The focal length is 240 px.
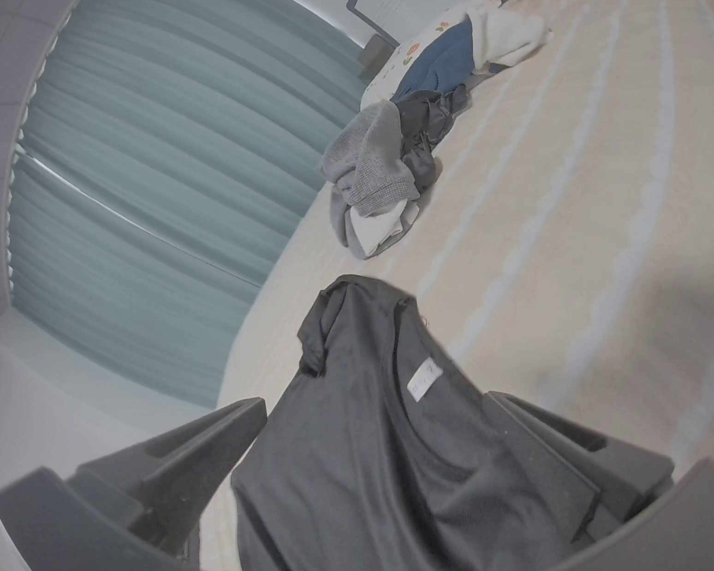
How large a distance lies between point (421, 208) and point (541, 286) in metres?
0.200

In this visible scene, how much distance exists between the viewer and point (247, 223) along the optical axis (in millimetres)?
1435

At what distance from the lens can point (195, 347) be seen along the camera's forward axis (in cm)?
175.6

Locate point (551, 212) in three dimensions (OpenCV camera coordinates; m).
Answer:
(0.149, -0.056, 0.145)

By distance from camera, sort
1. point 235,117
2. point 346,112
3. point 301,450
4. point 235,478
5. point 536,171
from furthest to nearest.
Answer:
point 346,112
point 235,117
point 235,478
point 301,450
point 536,171

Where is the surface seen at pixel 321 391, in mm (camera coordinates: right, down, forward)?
(-48, 139, 298)

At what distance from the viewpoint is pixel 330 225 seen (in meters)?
0.656

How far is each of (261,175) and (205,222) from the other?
478 millimetres

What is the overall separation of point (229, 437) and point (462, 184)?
298mm

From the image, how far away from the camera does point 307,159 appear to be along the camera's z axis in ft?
4.434

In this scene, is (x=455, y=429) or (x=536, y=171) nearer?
(x=455, y=429)

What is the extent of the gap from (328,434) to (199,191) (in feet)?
5.155

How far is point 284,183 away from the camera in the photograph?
1382 millimetres

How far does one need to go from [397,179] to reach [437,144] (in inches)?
6.07

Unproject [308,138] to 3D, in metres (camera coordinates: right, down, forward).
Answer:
(-0.302, -0.884, 1.293)

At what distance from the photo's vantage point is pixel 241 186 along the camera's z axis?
4.340 ft

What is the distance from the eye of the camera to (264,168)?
1.309 metres

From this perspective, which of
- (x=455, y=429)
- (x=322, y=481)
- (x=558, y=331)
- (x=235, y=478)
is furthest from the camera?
(x=235, y=478)

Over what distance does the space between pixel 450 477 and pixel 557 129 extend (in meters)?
0.307

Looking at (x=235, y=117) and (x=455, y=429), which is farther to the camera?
(x=235, y=117)

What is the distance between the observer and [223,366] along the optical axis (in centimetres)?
189.9

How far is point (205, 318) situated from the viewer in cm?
166.0

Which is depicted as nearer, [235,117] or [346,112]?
[235,117]
